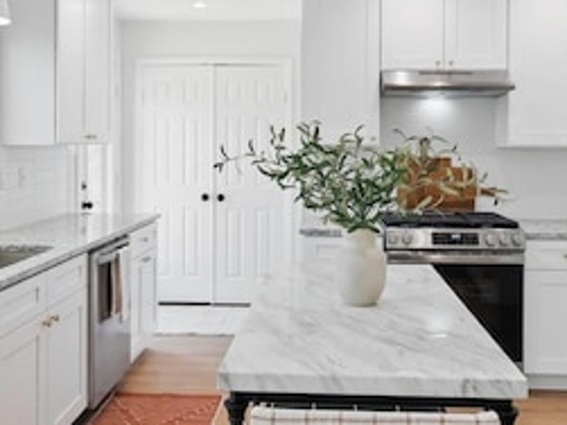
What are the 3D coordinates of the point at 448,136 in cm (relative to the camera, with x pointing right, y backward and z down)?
(112, -479, -53)

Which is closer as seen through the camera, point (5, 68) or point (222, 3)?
point (5, 68)

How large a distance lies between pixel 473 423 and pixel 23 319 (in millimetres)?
1947

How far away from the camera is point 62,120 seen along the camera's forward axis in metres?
4.04

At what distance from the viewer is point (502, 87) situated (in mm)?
4304

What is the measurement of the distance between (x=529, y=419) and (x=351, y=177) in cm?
233

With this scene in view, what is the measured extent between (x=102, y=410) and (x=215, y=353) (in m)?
1.13

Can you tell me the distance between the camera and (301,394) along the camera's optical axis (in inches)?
63.4

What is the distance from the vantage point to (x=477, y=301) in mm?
4041

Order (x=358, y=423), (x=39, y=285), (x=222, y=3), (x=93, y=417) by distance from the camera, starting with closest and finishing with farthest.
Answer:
1. (x=358, y=423)
2. (x=39, y=285)
3. (x=93, y=417)
4. (x=222, y=3)

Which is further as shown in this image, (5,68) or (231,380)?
(5,68)

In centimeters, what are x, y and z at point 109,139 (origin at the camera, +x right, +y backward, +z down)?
(-121, -489, -52)

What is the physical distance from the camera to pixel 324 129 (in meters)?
4.56

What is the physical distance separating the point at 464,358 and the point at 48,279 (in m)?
2.00

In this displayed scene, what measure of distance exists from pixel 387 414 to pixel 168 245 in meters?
4.83

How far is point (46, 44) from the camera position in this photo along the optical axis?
3.92 metres

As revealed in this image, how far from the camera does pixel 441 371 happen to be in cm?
159

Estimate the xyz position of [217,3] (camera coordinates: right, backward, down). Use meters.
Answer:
(-0.51, -5.41, -1.64)

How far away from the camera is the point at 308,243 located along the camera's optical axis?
14.0 feet

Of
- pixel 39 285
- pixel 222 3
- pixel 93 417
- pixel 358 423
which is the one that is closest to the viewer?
pixel 358 423

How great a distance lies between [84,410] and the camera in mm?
3622

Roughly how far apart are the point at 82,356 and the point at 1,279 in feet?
3.35

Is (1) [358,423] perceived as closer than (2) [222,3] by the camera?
Yes
